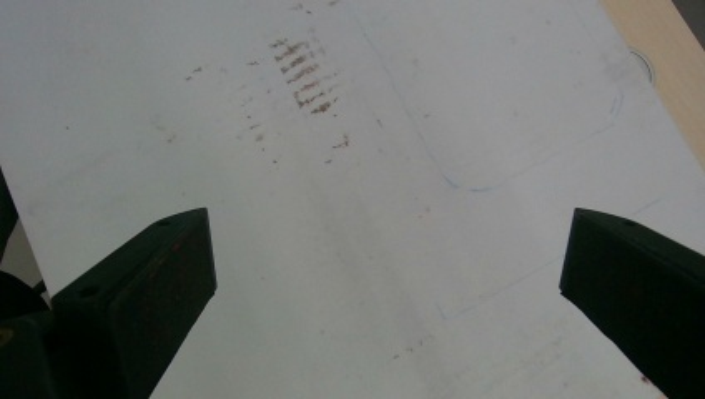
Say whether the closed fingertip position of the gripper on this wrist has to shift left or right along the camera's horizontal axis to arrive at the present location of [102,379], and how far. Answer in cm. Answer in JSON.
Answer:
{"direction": "left", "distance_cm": 4.9}

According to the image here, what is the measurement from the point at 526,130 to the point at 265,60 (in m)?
0.222

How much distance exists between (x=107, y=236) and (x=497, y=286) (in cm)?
29.7

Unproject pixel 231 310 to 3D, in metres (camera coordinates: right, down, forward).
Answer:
(-0.088, 0.081, 0.264)

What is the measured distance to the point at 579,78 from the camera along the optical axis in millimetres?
308

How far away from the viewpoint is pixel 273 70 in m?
0.293

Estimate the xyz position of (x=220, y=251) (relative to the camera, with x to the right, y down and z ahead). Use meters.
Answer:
(-0.098, 0.040, 0.270)

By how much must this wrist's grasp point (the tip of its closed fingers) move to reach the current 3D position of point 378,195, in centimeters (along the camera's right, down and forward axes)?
(1.2, -0.9, 17.0)

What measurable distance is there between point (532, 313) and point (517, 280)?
27 mm

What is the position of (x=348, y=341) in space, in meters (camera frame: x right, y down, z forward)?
(-0.003, 0.105, 0.265)

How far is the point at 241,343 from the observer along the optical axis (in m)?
0.261

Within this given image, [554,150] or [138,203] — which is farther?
[554,150]

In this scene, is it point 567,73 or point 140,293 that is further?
point 567,73

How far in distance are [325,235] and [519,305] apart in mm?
158

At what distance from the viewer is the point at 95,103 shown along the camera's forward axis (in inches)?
11.10

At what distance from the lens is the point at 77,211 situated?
26.9 centimetres

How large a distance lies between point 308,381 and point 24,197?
0.828 ft

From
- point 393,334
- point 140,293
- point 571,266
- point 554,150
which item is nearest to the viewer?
point 140,293

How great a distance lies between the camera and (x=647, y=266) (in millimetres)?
71

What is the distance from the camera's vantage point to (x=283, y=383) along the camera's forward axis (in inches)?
10.17

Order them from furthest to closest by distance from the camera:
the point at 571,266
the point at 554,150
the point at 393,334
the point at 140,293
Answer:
1. the point at 554,150
2. the point at 393,334
3. the point at 571,266
4. the point at 140,293

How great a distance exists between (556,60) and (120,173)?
0.369 metres

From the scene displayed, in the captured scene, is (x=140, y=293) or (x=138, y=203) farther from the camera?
(x=138, y=203)

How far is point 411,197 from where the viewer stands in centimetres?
28.4

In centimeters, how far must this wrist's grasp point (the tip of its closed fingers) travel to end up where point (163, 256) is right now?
6.2

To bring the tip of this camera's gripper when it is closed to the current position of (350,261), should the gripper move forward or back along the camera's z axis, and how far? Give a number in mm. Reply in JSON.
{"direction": "forward", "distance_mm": 161}

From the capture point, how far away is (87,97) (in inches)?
11.13
